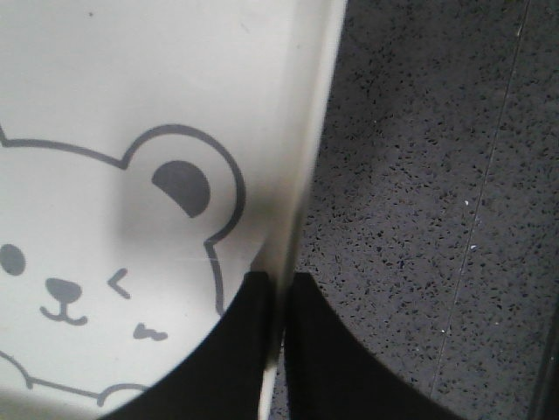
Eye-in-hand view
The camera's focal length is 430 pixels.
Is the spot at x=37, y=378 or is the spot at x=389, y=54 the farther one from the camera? The spot at x=389, y=54
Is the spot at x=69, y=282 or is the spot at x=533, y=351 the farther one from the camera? The spot at x=533, y=351
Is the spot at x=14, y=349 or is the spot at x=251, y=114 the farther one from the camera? The spot at x=14, y=349
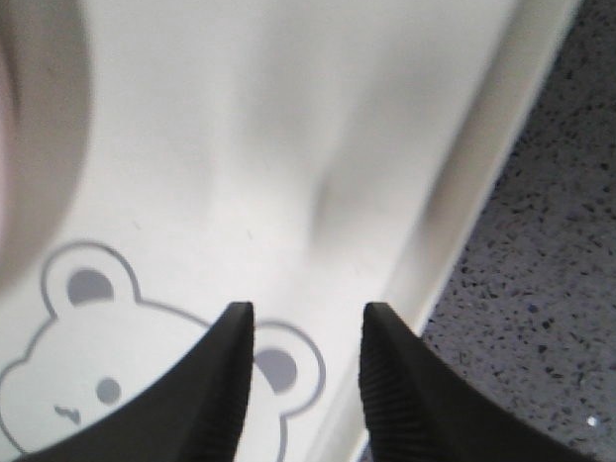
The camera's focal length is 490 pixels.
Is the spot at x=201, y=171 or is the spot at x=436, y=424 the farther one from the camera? The spot at x=201, y=171
